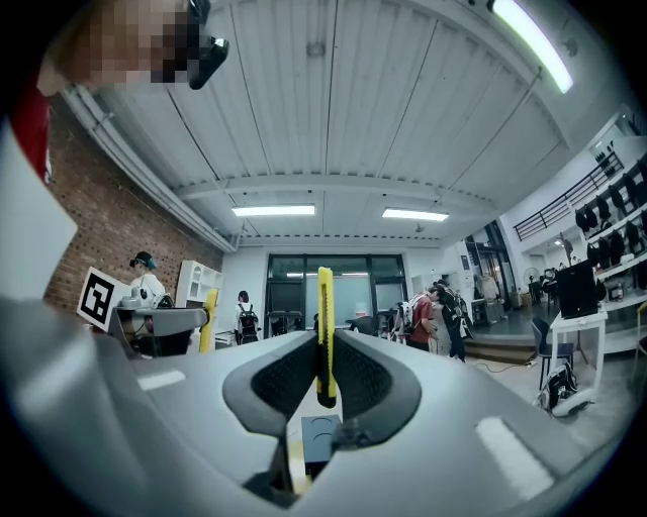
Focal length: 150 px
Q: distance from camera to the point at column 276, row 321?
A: 129.6 in.
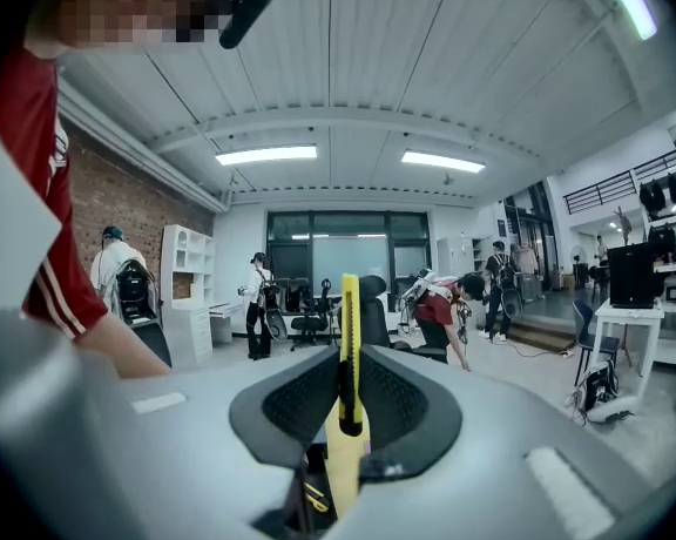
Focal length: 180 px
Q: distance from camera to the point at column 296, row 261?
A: 140.1 in.
